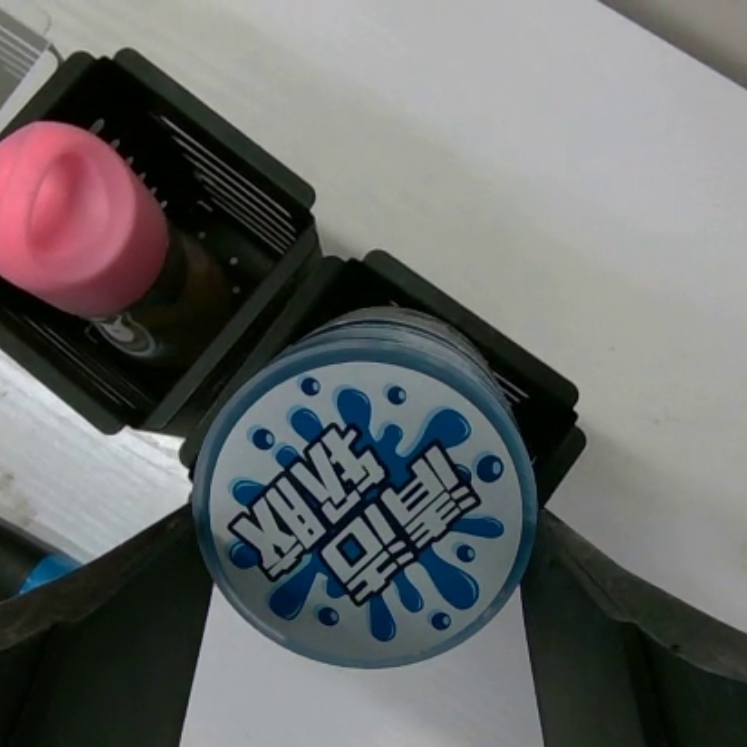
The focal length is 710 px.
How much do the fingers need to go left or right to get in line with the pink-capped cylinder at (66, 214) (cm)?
Left: 7.1 cm.

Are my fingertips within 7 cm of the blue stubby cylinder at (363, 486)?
Yep.

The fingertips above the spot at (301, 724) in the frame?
Yep.

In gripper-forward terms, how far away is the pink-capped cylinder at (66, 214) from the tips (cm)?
~6.4 cm.

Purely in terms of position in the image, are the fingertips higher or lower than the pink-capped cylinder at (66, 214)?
Lower.

